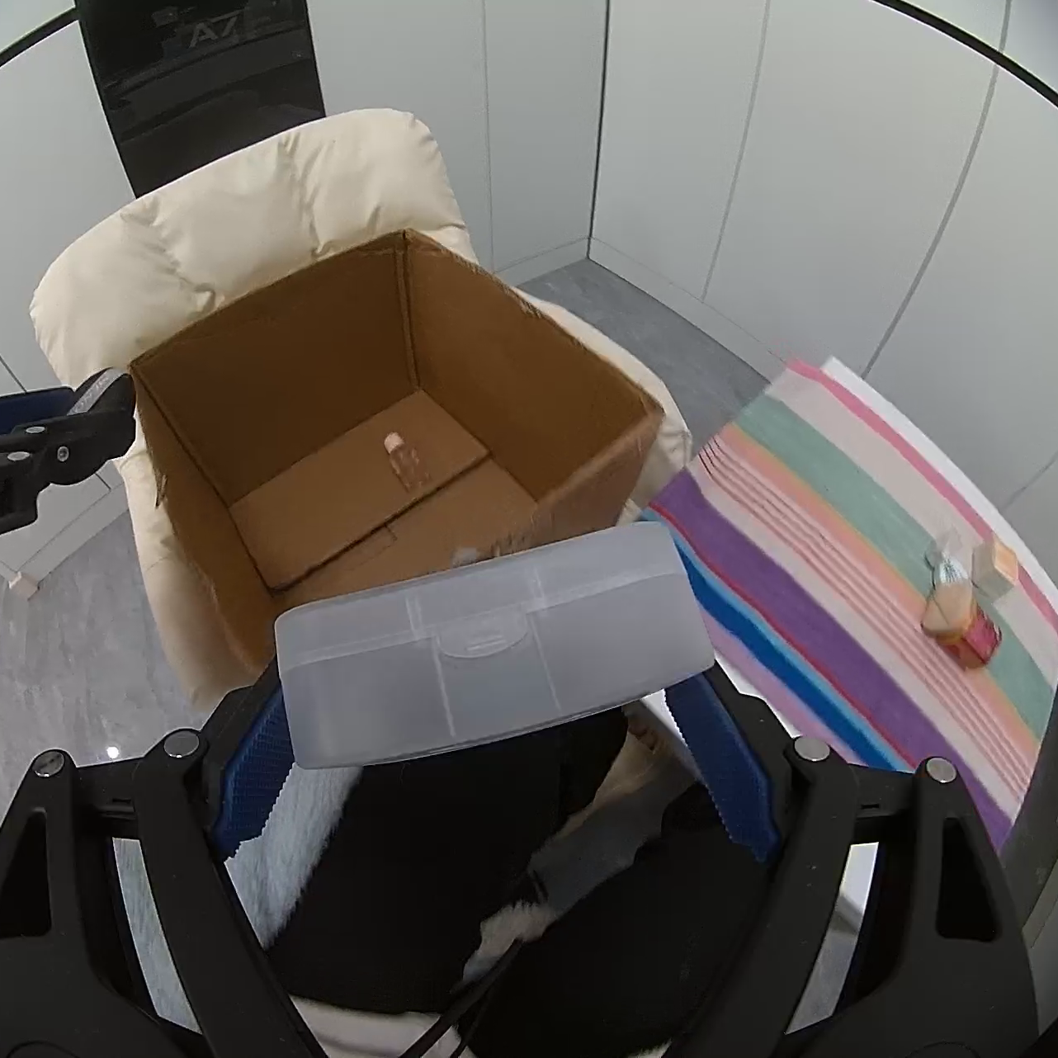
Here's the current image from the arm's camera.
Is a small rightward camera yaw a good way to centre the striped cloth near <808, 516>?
yes

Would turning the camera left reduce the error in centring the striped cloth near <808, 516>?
no

